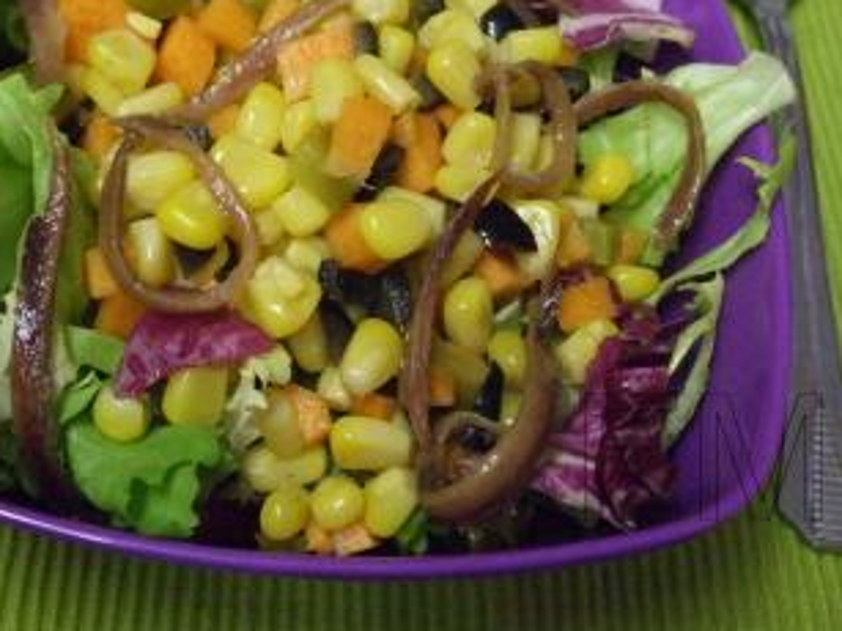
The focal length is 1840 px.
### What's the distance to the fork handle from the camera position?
39.5 cm

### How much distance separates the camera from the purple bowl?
37.9 cm

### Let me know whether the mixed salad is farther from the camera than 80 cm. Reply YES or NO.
NO

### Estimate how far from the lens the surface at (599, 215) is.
40.0 cm

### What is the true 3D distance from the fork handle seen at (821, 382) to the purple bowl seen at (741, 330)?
3.0 cm

